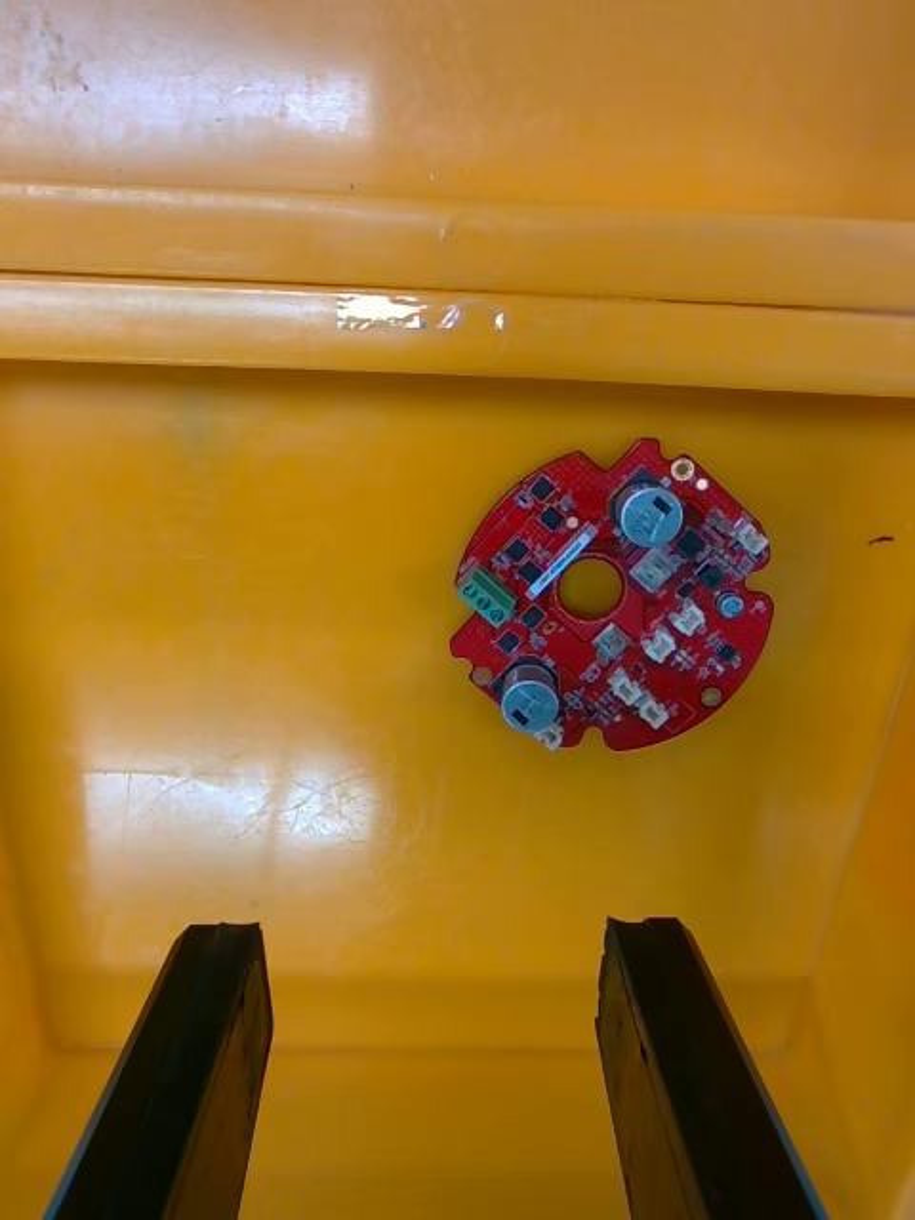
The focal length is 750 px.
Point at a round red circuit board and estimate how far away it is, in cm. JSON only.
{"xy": [614, 597], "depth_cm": 22.6}
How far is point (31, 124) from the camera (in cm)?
18.0
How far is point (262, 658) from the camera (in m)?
0.233
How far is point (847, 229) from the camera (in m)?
0.133
